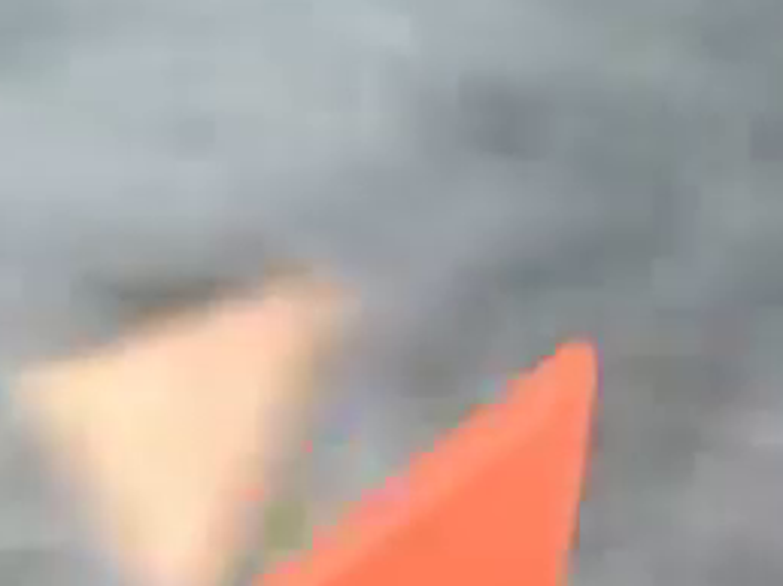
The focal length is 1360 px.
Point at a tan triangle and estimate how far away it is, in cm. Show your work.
Pixel: (174, 432)
Edge pixels: (167, 315), (257, 550)
Size in the image = √((257 − 167)² + (550 − 315)²) = 252 px
True size ≈ 2.9 cm
Distance = focal length × true size ÷ size in the image = 1360 × 2.9 ÷ 252 = 15.7 cm
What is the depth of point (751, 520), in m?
0.160
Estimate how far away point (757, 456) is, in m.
0.157
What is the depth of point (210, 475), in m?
0.156
